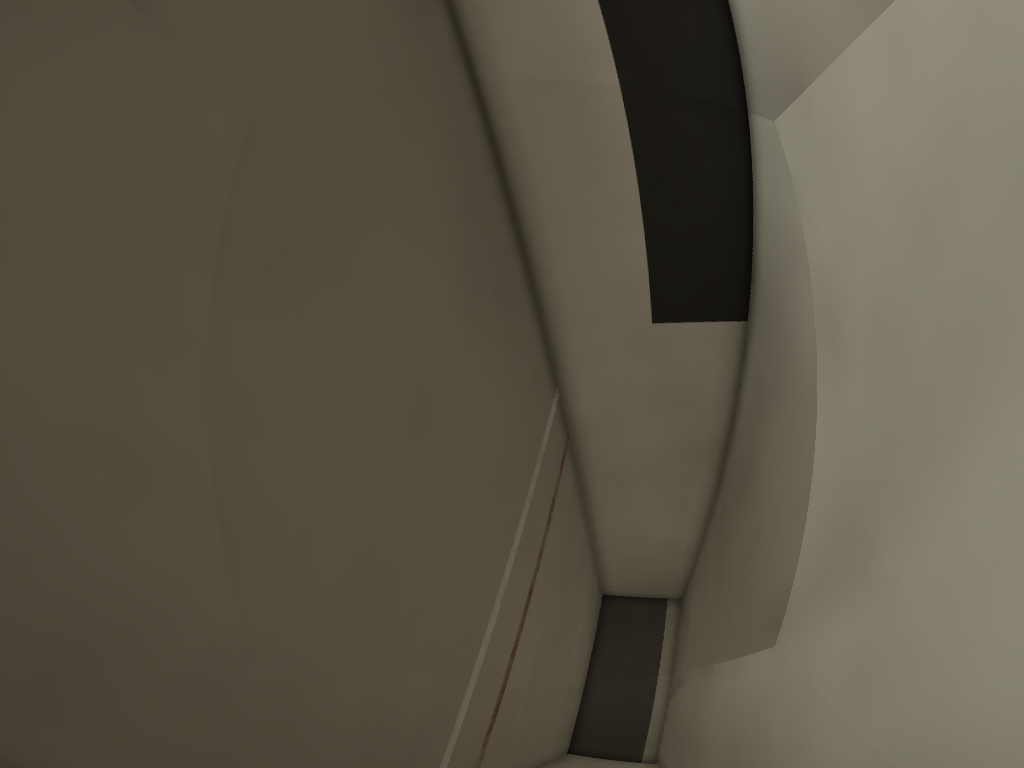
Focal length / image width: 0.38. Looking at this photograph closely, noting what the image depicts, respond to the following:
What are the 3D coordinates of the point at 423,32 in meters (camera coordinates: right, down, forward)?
(-0.083, -0.329, 0.252)

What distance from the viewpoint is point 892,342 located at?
0.13 metres

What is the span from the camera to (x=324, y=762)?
138 mm

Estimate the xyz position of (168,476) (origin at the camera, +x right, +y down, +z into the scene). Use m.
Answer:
(-0.133, 0.036, 0.106)

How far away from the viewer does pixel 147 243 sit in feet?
0.31

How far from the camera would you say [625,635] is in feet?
3.78

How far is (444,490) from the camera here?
30.5 cm

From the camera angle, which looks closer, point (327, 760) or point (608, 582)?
point (327, 760)

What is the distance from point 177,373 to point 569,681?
1.08m

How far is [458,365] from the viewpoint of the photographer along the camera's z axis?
0.33 meters

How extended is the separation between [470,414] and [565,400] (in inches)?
13.26

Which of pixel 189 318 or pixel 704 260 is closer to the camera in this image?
pixel 189 318

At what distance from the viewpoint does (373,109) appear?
21.1 centimetres

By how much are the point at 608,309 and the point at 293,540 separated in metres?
0.47

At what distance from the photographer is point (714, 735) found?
33.3cm

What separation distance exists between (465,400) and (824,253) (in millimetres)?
319

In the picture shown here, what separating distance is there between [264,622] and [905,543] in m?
0.31

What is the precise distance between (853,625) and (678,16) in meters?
0.53

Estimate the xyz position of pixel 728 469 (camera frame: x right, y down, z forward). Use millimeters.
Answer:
(386, 153, 609)

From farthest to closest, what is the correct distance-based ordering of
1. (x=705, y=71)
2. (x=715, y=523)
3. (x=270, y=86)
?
(x=715, y=523)
(x=705, y=71)
(x=270, y=86)

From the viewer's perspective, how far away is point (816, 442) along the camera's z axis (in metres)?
0.24

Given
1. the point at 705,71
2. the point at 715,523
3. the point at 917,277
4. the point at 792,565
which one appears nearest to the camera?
the point at 917,277

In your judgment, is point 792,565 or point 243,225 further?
point 792,565
